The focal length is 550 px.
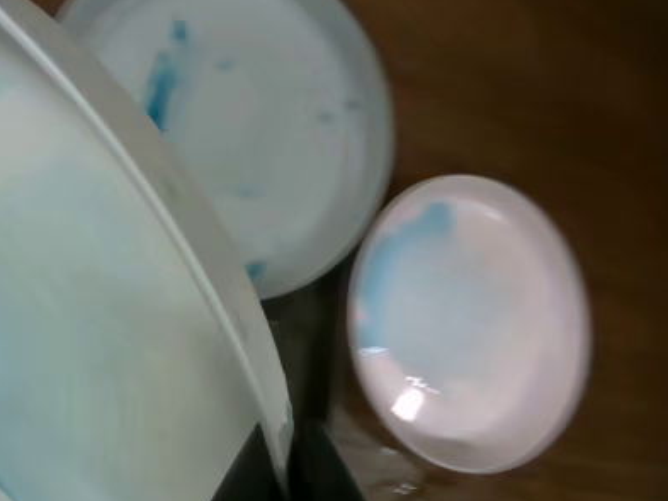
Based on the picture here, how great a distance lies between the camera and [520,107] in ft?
1.41

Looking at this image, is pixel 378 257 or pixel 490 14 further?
pixel 490 14

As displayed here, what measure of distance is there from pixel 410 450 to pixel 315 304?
10.8 cm

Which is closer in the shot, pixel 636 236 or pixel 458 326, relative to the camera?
pixel 458 326

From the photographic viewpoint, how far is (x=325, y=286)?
33.0 cm

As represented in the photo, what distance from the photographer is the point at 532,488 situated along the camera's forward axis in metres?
0.38

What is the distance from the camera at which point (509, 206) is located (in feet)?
1.27

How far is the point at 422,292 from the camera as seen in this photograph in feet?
1.16

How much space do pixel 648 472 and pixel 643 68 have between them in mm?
340

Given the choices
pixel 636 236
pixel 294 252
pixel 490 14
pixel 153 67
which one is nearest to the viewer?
pixel 153 67

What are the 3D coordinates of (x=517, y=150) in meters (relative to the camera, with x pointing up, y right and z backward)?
(0.075, 0.136, -0.422)

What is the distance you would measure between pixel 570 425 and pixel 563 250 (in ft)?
0.41

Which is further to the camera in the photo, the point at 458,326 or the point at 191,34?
the point at 458,326

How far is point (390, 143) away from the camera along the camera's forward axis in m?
0.37

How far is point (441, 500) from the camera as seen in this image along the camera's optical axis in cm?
34.7

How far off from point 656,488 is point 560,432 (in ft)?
0.35

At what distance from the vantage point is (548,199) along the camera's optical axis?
0.43 meters

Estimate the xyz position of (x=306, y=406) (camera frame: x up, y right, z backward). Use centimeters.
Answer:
(-8.8, -1.6, -31.3)

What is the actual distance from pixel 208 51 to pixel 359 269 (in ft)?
0.49

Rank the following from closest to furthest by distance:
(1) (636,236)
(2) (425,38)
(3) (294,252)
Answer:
(3) (294,252) → (2) (425,38) → (1) (636,236)

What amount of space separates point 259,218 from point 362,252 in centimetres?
6.5

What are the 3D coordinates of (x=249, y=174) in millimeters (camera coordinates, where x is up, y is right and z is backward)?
(43, -48, -304)

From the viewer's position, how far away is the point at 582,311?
401mm
